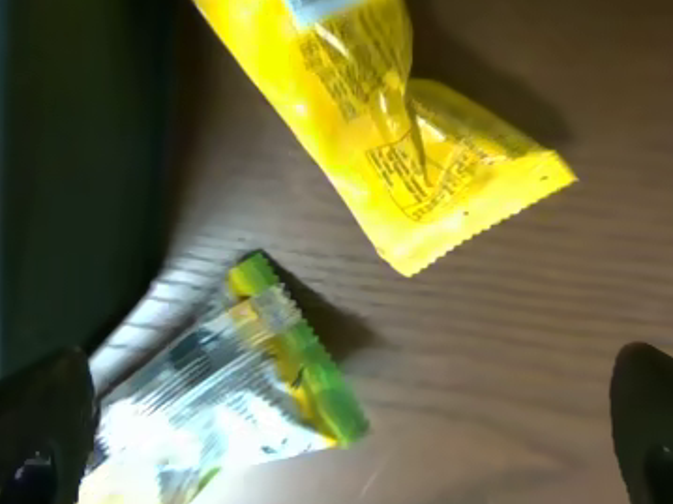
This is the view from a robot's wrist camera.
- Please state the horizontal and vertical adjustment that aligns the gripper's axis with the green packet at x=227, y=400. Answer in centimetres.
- It's 3.1 cm to the left and 5.3 cm down in the gripper's frame.
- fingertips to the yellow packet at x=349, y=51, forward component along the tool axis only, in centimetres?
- Around 6.6 cm to go.
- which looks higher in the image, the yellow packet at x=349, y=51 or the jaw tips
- The yellow packet at x=349, y=51 is higher in the image.
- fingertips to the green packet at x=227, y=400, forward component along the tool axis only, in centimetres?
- Around 5.1 cm to go.
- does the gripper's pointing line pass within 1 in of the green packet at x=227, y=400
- Nope.
